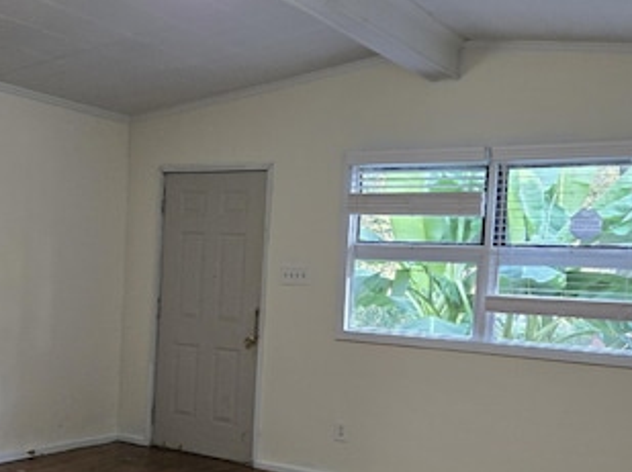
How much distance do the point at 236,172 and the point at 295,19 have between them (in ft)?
4.98

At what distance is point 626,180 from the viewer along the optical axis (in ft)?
14.7

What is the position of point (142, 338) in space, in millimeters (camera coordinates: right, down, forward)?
(-1312, 772, 6021)

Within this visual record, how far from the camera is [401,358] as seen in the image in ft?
16.3

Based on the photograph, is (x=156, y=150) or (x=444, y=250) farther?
(x=156, y=150)

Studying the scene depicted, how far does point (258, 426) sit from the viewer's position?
17.8 ft

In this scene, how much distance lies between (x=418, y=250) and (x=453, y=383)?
2.71 ft

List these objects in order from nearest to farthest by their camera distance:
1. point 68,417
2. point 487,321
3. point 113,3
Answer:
point 113,3 → point 487,321 → point 68,417

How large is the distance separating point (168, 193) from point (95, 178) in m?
0.54

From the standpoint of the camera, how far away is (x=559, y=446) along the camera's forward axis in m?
4.46

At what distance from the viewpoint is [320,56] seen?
5076 millimetres

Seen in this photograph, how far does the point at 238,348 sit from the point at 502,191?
206 centimetres

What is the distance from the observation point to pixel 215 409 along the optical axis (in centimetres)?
564

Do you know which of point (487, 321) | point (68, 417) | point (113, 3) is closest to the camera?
point (113, 3)

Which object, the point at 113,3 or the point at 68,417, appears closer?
the point at 113,3

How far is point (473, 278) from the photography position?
4.83 m

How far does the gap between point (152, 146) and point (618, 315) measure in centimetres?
345

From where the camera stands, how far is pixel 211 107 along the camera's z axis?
5.79 m

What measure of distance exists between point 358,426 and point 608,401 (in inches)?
58.7

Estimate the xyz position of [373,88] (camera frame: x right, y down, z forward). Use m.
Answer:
(0.35, -0.90, 5.20)

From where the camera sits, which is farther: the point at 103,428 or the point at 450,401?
the point at 103,428

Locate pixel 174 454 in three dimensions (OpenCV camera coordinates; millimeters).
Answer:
(-1012, 1568, 5668)

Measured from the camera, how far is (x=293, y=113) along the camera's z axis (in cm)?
547
